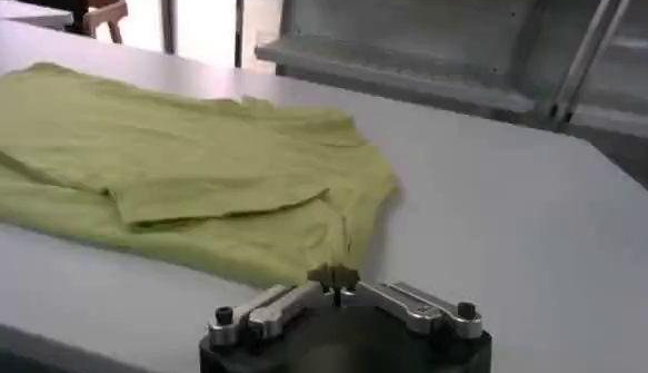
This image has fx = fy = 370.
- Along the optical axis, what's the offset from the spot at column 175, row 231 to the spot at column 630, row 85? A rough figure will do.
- 43 in
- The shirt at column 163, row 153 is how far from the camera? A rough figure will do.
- 15 in
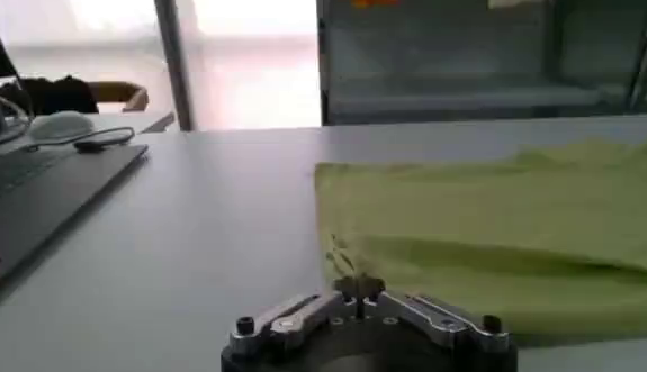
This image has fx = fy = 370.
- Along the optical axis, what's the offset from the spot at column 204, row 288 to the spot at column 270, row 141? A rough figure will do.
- 13 in
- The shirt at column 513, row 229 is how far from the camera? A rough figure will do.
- 13 in
